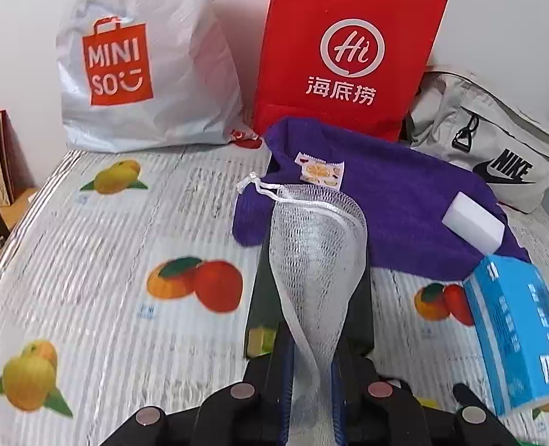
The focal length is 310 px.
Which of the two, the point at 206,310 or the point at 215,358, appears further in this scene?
the point at 206,310

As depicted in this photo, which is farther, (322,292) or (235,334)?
(235,334)

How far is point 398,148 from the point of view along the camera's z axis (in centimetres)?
41.7

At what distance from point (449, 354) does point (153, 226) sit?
12.14 inches

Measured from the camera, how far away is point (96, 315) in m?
0.21

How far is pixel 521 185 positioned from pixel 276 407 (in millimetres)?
561

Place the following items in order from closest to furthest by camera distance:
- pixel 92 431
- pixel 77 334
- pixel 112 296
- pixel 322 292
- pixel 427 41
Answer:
pixel 322 292 → pixel 92 431 → pixel 77 334 → pixel 112 296 → pixel 427 41

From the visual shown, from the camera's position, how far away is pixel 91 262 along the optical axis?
248mm

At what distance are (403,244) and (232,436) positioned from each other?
251 mm

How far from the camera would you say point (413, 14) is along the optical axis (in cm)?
30.3

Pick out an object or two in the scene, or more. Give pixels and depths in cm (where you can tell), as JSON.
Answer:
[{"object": "white plastic bag", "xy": [134, 52], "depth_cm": 25.6}, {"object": "red paper bag", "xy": [343, 52], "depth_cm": 34.9}, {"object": "white mesh bag", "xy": [315, 266]}]

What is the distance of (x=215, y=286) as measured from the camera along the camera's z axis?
252 millimetres

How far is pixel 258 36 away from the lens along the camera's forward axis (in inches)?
16.82

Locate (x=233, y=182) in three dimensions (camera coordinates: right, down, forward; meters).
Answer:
(-0.048, -0.047, 0.352)

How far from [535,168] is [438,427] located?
1.810 feet

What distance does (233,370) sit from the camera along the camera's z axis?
20.1 centimetres

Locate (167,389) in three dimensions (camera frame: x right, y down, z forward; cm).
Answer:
(-7.9, 11.4, 18.3)

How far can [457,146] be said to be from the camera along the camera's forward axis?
0.40 meters
